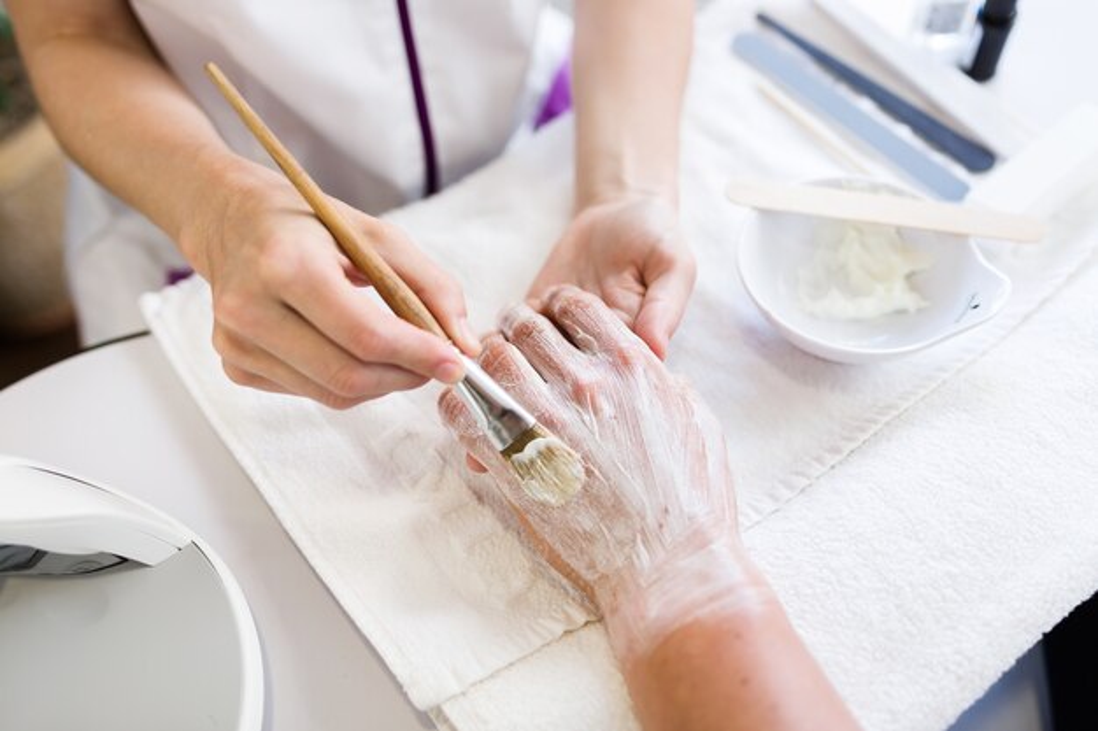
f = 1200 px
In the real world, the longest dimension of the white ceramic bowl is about 113 mm.
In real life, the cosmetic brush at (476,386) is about 196 mm long.
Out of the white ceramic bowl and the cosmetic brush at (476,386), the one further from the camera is the white ceramic bowl.
